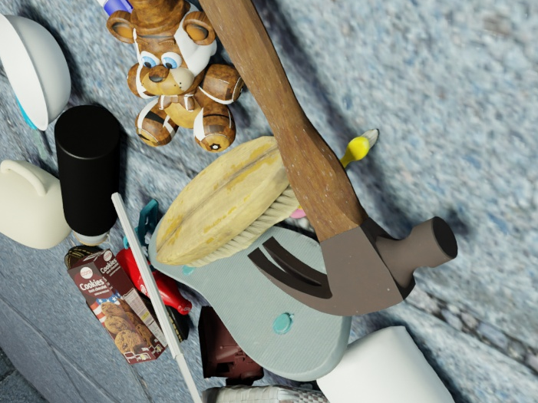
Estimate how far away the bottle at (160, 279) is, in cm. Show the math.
Edge pixels: (116, 256), (191, 309)
Real span across the line of sight ≈ 10.9 cm
Apparent span = sqrt((191 - 116)^2 + (309 - 256)^2) = 92 px
Focal length ≈ 700 px
Distance = focal length * real span / apparent span = 700 * 10.9 / 92 = 82.9 cm
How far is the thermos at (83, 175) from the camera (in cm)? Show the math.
Edge pixels: (88, 105), (88, 244)
Real span across the line of sight ≈ 15.1 cm
Apparent span = 244 - 105 = 139 px
Distance = focal length * real span / apparent span = 700 * 15.1 / 139 = 76.0 cm
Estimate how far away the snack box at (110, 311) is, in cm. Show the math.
Edge pixels: (76, 246), (156, 359)
Real span across the line of sight ≈ 16.6 cm
Apparent span = sqrt((156 - 76)^2 + (359 - 246)^2) = 138 px
Distance = focal length * real span / apparent span = 700 * 16.6 / 138 = 84.2 cm
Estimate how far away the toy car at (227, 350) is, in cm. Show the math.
Edge pixels: (202, 307), (261, 378)
Real span across the line of sight ≈ 8.9 cm
Apparent span = sqrt((261 - 202)^2 + (378 - 307)^2) = 92 px
Distance = focal length * real span / apparent span = 700 * 8.9 / 92 = 67.7 cm
